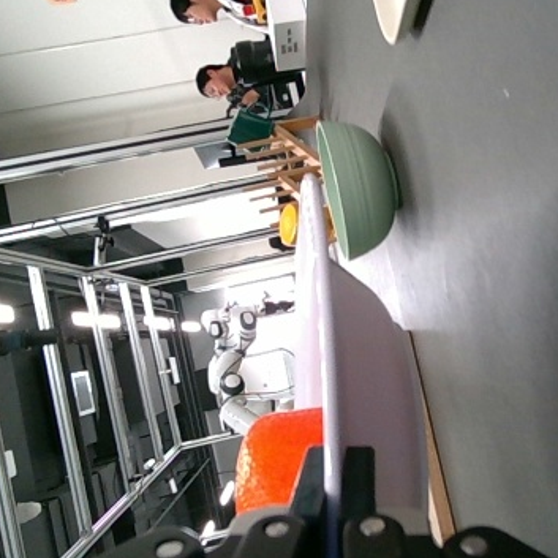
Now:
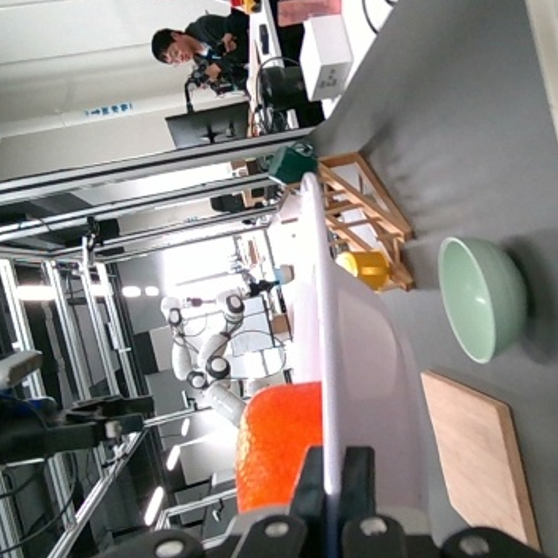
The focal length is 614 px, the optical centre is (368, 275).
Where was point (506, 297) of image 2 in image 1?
[359, 175]
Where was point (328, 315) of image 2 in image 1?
moved
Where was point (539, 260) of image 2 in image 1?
[393, 129]
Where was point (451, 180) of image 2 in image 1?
[352, 92]
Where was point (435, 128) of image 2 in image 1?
[337, 40]
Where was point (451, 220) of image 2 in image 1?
hidden
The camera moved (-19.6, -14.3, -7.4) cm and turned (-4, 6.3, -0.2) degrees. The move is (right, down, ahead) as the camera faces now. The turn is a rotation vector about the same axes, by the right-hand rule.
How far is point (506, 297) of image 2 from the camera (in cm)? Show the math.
In image 1: (359, 175)
Lens distortion: small
Without the rotation = (359, 175) rotated by (4, -6.3, 0.2) degrees = (291, 129)
Disparity in x = 291 - 506 = -215 px
Pixels from centre = 291 - 368 = -77 px
Depth = (focal length * move right - pixels from centre * move ahead) / disparity = (614 * (-19.6) - (-77) * (-7.4)) / (-215) = (-12034.4 - 569.8) / (-215) = -12604.2 / (-215) = 58.6 cm
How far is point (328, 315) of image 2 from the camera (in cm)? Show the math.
In image 1: it moved, so can't triangulate
Depth by eye ~ 17.0 cm
